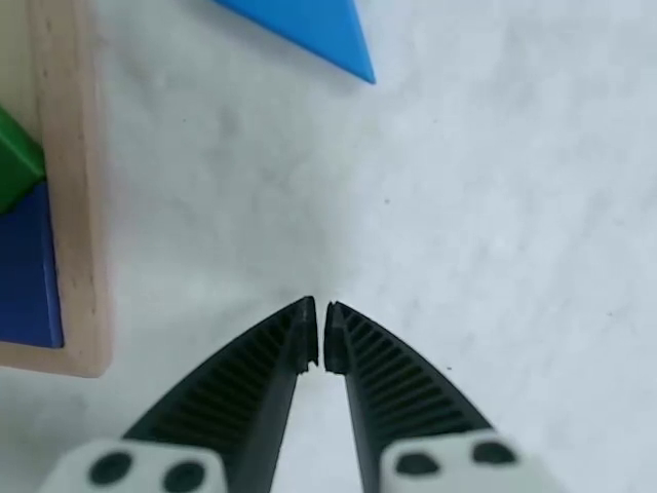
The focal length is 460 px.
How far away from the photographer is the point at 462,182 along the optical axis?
0.119 meters

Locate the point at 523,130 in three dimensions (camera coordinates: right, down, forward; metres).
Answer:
(0.045, -0.028, 0.114)

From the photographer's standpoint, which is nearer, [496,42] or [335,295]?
[496,42]

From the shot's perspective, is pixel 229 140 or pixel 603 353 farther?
pixel 603 353

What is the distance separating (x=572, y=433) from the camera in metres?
0.149

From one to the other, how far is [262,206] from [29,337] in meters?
0.074

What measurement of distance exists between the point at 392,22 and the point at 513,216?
5.7cm

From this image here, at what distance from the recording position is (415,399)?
90 millimetres

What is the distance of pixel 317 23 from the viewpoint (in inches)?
3.84

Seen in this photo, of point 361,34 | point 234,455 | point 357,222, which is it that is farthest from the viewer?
point 357,222

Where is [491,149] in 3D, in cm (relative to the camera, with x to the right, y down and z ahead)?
(3.8, -2.4, 11.5)

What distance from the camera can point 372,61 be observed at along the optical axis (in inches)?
4.26

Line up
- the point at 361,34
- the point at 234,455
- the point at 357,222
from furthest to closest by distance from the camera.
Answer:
the point at 357,222
the point at 361,34
the point at 234,455

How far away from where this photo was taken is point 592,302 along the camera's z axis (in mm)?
131

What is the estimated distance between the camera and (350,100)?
0.111 metres

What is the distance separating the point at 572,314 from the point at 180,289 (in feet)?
0.367

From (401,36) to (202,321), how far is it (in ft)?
0.306

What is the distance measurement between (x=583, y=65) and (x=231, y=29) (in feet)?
0.267

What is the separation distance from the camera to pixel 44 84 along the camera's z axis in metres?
0.103

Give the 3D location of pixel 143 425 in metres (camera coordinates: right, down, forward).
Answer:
(-0.035, 0.032, 0.083)

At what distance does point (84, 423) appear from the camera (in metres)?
0.151

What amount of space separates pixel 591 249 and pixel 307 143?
0.081 meters
